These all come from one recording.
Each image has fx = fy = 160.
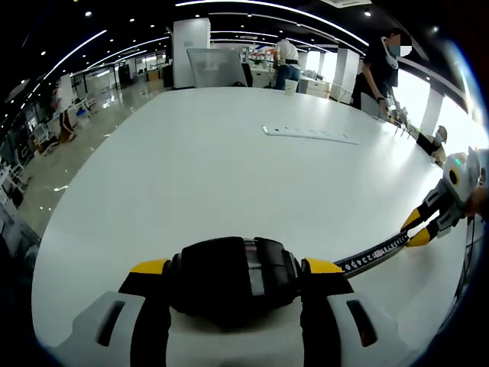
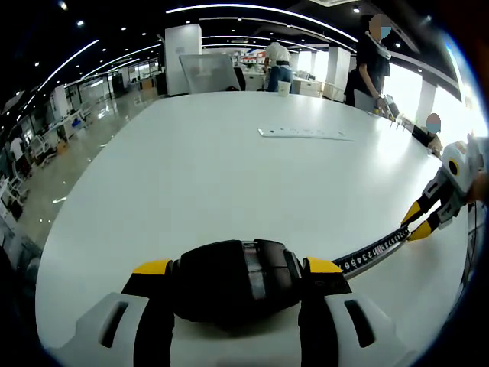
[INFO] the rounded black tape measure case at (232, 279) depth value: 6.2 cm
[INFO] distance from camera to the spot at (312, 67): 457.8 cm
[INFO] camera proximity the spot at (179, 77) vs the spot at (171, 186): the spot at (171, 186)
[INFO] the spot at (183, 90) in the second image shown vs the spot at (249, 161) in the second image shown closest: the spot at (249, 161) in the second image shown
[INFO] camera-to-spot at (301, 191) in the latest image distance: 22.6 cm
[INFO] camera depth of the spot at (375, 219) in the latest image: 18.0 cm
